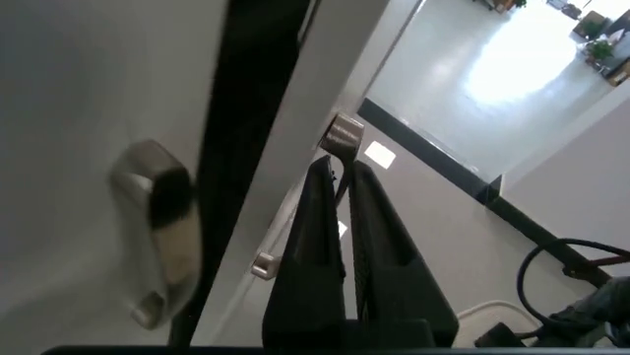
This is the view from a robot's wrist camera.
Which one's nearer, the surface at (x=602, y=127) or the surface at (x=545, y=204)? Comparing the surface at (x=602, y=127) with the surface at (x=545, y=204), the nearer to the camera is the surface at (x=602, y=127).
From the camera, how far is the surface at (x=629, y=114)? The depth of the surface at (x=629, y=114) is 94.9 cm.
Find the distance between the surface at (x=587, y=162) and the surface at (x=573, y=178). As the crow flies, the surface at (x=587, y=162) to the surface at (x=573, y=178) is 6.9 cm.
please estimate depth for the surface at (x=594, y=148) The estimated depth of the surface at (x=594, y=148) from the camera is 103.1 cm.
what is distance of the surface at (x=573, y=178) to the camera The camera is separated from the surface at (x=573, y=178) by 109.4 cm.
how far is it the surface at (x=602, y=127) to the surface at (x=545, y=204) Measured point to point, the surface at (x=602, y=127) and the surface at (x=545, y=204) are 31.4 cm apart.
